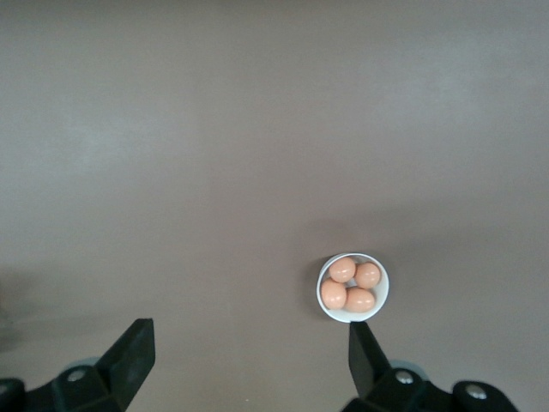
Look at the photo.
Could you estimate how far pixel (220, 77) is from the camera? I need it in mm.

523 mm

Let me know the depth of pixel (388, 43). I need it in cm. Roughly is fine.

53 cm

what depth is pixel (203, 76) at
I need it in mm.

521 mm

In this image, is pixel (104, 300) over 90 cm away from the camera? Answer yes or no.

no

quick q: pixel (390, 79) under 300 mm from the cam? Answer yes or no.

no

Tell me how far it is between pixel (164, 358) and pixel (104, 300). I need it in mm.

145 mm

